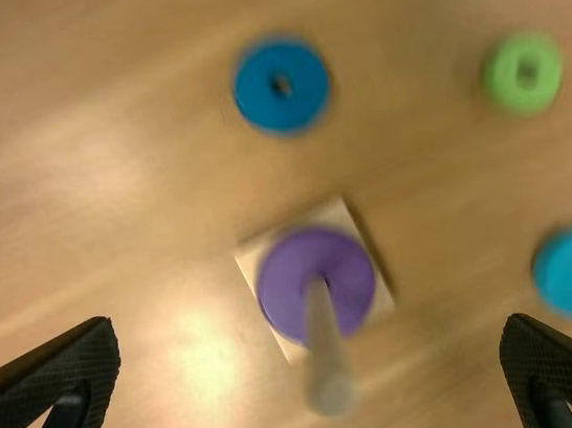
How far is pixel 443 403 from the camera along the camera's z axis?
0.303 metres

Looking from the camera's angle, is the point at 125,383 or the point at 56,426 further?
the point at 125,383

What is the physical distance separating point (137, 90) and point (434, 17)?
0.226 meters

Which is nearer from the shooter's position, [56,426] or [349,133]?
[56,426]

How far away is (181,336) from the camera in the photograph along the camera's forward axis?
1.002 ft

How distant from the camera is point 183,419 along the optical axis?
307mm

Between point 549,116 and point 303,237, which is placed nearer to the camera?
point 303,237

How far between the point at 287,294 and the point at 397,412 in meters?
0.135

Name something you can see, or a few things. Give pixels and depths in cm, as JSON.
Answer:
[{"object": "peg", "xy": [325, 345], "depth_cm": 14.2}]

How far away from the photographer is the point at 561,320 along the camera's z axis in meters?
0.300

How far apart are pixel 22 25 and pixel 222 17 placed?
0.145 m

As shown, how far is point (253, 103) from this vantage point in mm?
281

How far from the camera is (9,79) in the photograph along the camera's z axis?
0.991ft

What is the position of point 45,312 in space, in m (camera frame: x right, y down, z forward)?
(-0.175, 0.072, 0.307)

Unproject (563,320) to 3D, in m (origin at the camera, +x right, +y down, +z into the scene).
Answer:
(0.209, 0.081, 0.300)

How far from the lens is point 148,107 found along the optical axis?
30.1 cm

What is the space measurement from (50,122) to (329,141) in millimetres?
204

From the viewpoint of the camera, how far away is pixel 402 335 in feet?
0.992
